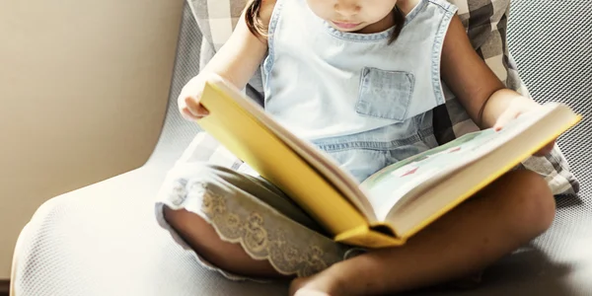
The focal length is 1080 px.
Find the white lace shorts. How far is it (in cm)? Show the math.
Position in the image: (249, 219)
Edge pixels: (166, 180), (339, 260)
Span in pixels = sqrt((339 - 166)^2 + (260 - 180)^2) = 191 px
Real span ≈ 23.3 cm
Depth = focal length * real span / span in pixels = 1080 * 23.3 / 191 = 131.7 cm
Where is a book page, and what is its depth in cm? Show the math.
Position in the image: (483, 167)
Edge pixels: (395, 226), (568, 108)
Span in pixels = sqrt((568 - 395)^2 + (226 - 108)^2) = 209 px
Real span ≈ 23.6 cm
Depth = focal length * real span / span in pixels = 1080 * 23.6 / 209 = 122.0 cm
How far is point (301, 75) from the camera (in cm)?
155.9
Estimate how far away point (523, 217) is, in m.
1.291
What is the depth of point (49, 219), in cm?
145.3
